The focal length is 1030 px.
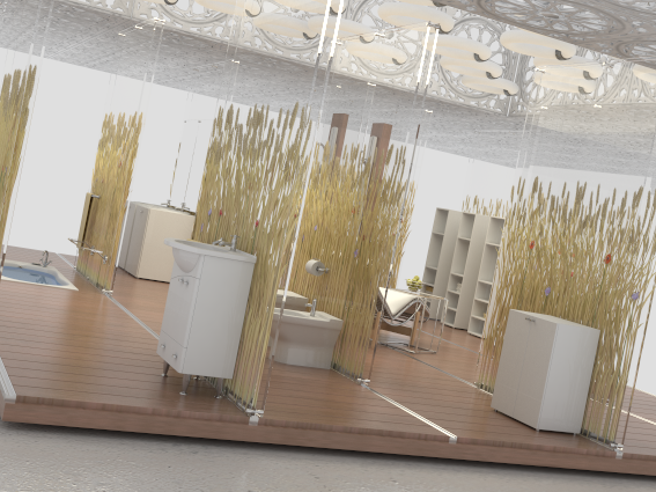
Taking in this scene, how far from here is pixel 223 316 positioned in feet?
19.1

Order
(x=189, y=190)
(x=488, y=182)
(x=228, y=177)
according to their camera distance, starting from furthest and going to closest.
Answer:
1. (x=488, y=182)
2. (x=189, y=190)
3. (x=228, y=177)

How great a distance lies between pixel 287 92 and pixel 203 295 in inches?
48.7

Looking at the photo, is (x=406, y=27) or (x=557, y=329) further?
(x=406, y=27)

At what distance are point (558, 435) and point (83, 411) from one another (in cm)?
315

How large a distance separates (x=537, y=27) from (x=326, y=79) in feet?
8.67

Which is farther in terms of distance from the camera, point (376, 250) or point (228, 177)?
point (376, 250)

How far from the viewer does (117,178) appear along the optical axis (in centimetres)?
991

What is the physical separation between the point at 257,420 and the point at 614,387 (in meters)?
2.47

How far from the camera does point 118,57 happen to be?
36.0ft

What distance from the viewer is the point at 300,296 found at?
8.35 metres

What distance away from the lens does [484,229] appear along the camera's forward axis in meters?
12.8

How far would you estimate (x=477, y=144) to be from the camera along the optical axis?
13.7 m

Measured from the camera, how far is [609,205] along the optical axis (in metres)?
6.96

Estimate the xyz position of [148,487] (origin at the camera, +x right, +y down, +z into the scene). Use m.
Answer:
(-0.78, 1.05, 4.53)

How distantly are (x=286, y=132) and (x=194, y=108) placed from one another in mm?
7248

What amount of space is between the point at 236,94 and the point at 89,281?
4.22 m

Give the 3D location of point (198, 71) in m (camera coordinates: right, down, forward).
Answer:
(-1.61, -2.18, 12.89)

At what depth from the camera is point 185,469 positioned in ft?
16.2

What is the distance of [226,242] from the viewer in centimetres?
606

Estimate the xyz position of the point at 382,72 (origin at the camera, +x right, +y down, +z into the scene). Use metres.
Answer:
(0.41, -1.31, 7.74)

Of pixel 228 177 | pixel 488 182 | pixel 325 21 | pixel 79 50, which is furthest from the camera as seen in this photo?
pixel 79 50
